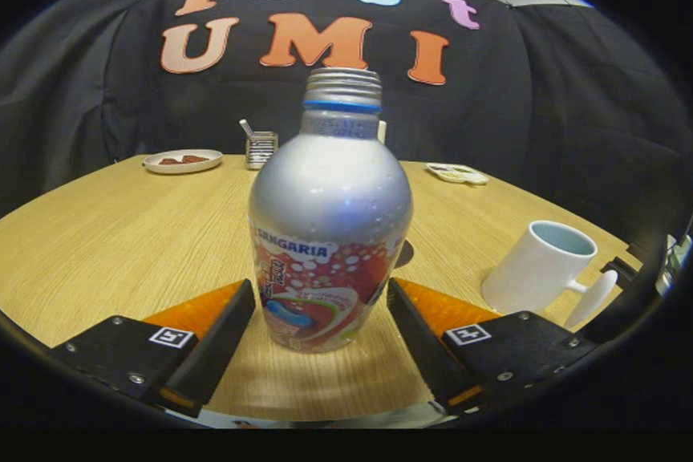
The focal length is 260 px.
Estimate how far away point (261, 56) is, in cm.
76.7
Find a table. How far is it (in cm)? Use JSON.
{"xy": [113, 240], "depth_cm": 26.7}
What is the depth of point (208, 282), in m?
0.227
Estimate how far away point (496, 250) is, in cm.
30.0
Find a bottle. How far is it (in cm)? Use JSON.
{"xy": [329, 216], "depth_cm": 9.2}
